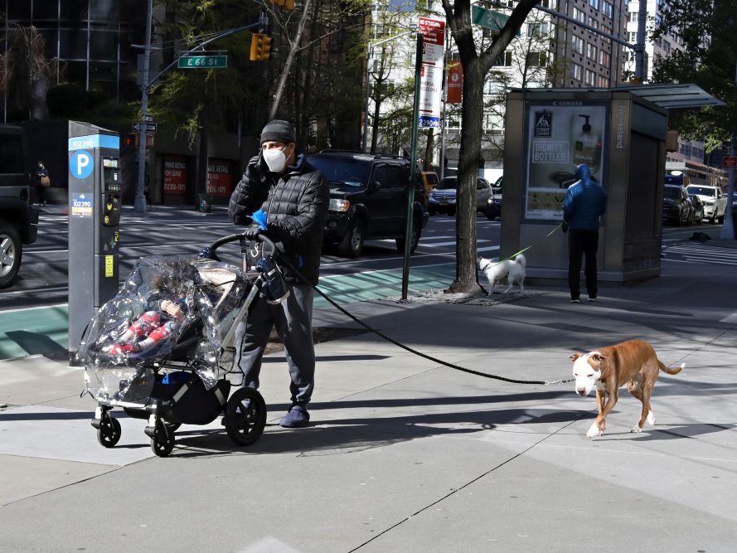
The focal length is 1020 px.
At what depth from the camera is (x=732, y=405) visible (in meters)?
7.64

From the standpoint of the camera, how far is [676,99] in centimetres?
1884

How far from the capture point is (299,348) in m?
6.58

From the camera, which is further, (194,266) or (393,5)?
(393,5)

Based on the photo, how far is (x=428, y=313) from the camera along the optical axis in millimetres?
12987

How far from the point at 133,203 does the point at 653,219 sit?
32237 mm

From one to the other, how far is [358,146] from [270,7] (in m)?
32.4

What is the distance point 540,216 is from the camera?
55.8 feet

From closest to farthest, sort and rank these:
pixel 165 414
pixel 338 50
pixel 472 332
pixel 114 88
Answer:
1. pixel 165 414
2. pixel 472 332
3. pixel 114 88
4. pixel 338 50

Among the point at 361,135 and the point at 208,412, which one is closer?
the point at 208,412

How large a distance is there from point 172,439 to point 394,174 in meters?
17.0

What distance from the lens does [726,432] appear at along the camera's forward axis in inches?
268

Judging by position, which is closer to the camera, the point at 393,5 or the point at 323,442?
the point at 323,442

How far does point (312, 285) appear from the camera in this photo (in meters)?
6.65

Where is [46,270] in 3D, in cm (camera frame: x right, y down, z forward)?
(-496, -9, 1565)

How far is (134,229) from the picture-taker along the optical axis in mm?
26737

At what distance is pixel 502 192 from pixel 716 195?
42.2 metres

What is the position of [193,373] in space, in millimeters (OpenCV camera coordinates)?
(-1013, 562, 5910)

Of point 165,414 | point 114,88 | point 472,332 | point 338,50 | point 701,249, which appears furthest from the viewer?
point 338,50

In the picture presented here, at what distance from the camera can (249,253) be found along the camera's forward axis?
649cm

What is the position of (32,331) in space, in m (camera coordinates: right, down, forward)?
(-3.46, 0.56, 10.50)

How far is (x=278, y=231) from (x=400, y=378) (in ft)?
8.66

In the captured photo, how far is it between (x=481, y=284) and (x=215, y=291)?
35.4ft
